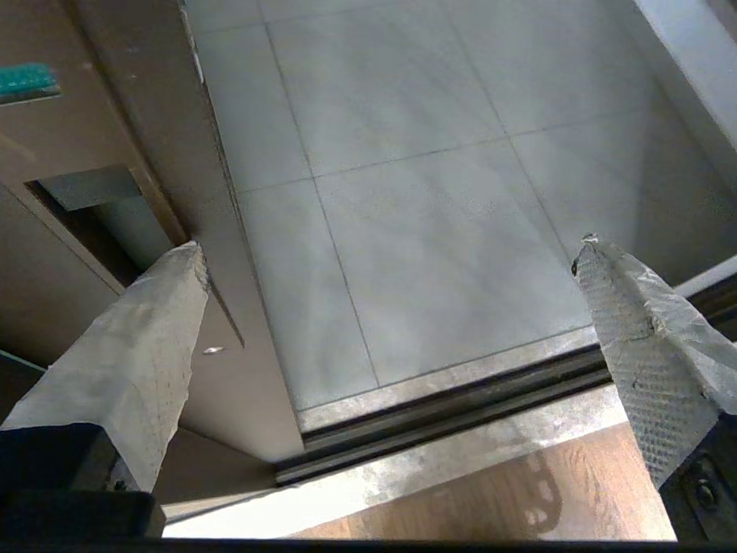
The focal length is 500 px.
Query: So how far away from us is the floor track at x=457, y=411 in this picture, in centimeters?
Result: 124.9 cm
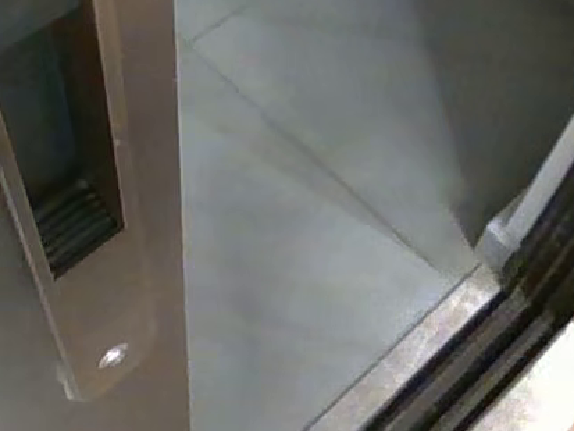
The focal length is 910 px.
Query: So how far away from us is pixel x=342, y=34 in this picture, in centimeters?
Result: 153.5 cm
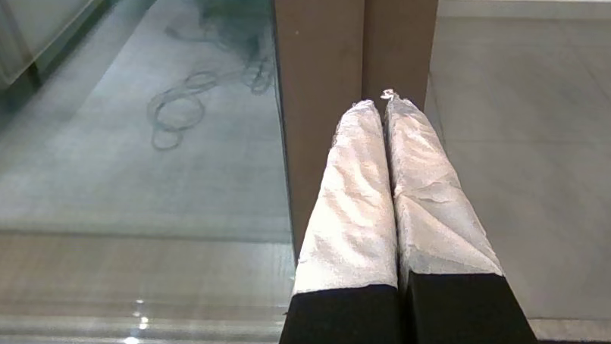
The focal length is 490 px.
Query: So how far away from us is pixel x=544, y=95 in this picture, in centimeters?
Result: 148.1 cm
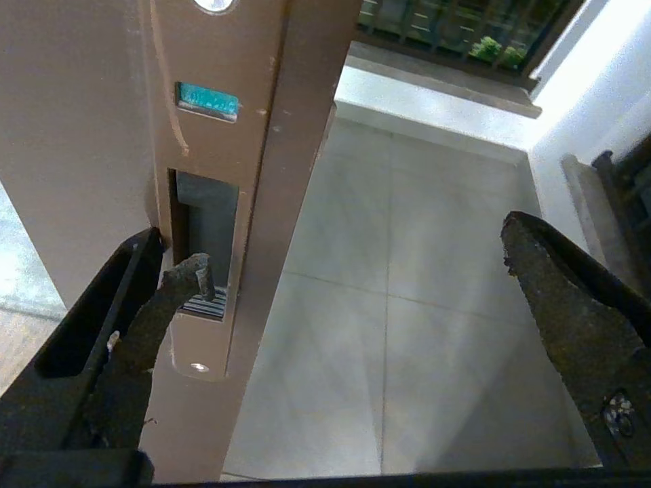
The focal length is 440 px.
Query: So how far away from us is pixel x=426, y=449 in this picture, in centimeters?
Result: 114.0 cm
